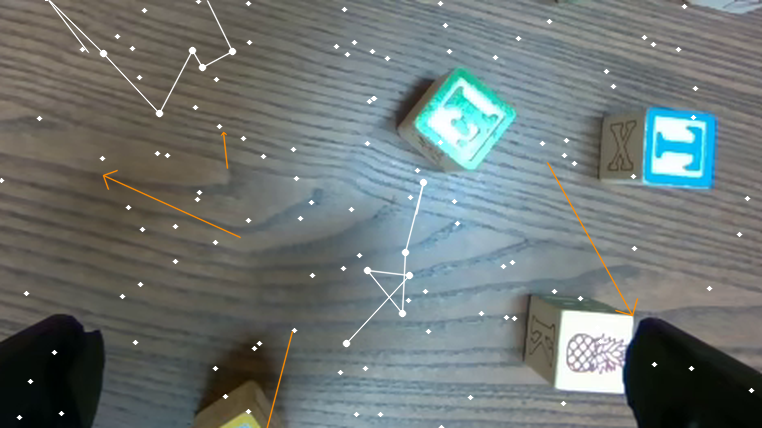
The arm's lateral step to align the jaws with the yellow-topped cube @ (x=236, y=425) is 3.8cm left.
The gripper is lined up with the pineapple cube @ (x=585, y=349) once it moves 9.3cm right and 8.2cm down.
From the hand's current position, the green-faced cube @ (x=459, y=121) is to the right.
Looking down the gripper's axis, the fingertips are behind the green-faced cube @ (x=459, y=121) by 11.7cm.
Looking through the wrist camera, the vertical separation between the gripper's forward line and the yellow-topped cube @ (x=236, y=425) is 9.5cm down.
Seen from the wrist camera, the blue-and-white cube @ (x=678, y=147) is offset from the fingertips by 13.4cm right.
